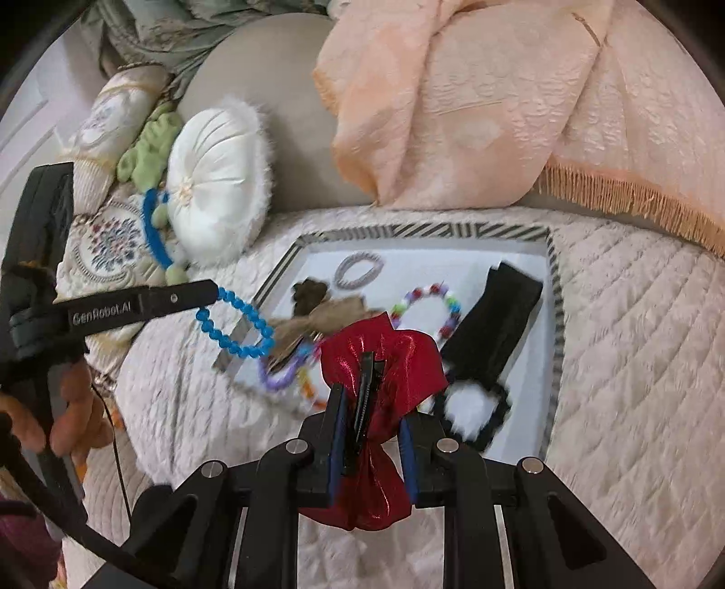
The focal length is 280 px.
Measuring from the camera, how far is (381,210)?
43.2cm

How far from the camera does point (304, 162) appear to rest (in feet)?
1.587

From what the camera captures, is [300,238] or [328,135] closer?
[300,238]

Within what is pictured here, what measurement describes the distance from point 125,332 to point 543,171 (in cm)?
89.4

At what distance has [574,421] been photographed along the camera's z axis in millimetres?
153

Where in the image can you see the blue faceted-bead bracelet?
[235, 324]

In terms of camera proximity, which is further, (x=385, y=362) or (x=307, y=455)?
(x=385, y=362)

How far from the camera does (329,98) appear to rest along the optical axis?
1.123 ft

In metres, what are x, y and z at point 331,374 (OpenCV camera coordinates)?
(-0.015, 0.025, 0.127)

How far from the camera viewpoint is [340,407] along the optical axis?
101 mm

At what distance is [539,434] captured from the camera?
158 mm

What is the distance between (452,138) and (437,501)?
0.376 meters

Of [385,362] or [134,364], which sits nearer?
[385,362]

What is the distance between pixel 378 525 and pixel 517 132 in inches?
14.24

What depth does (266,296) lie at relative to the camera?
34.4 centimetres

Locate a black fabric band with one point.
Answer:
(491, 324)

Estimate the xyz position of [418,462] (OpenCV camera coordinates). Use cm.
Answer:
(1.6, 4.1, 7.4)

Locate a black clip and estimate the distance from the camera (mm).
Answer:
[365,402], 105 mm

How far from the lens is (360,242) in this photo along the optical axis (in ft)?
1.156

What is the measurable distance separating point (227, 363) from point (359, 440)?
255 millimetres
